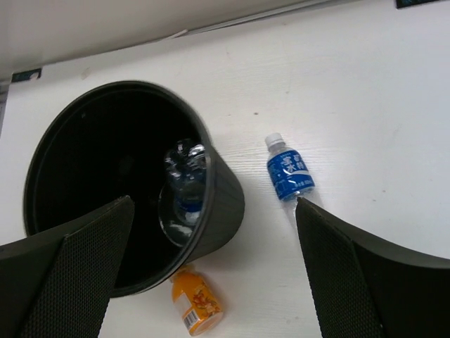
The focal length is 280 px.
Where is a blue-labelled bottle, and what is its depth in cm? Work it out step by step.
Pixel: (291, 179)
Opposite edges: (269, 172), (301, 158)
Size in pixels = sqrt((301 - 269)**2 + (172 - 158)**2) = 35 px
Real size ~ 5.9 cm
Distance = focal length * real size / size in pixels = 280 * 5.9 / 35 = 47.2 cm
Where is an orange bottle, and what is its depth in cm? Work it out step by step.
Pixel: (199, 309)
Opposite edges: (177, 307), (210, 290)
Size in pixels = sqrt((210 - 177)**2 + (307 - 290)**2) = 37 px
Real size ~ 6.1 cm
Distance = focal length * real size / size in pixels = 280 * 6.1 / 37 = 46.2 cm
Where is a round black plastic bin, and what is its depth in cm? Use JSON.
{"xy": [99, 154], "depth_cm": 40.3}
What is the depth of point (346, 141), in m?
0.495
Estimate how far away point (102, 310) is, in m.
0.115
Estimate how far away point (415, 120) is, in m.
0.470
